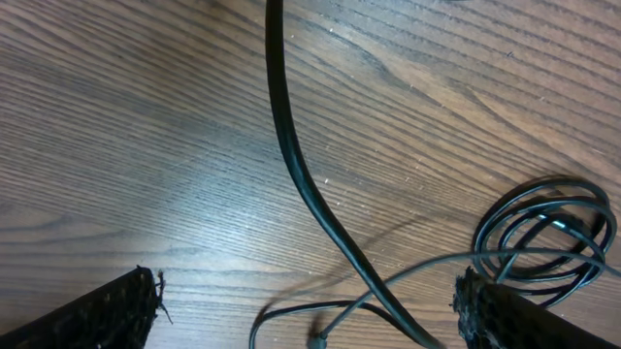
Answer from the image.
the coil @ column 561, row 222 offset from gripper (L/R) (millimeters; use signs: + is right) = +187
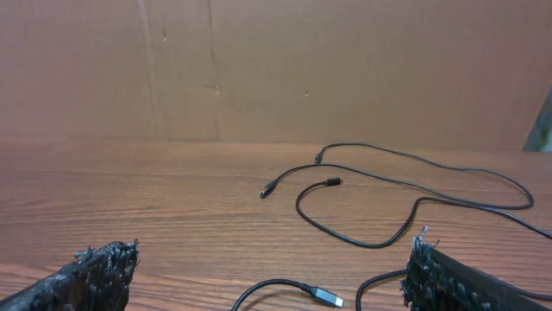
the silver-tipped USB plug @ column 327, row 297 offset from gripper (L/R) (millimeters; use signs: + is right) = +53
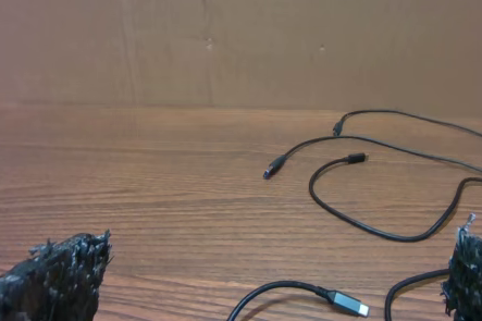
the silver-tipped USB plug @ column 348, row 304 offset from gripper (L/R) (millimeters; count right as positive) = +53
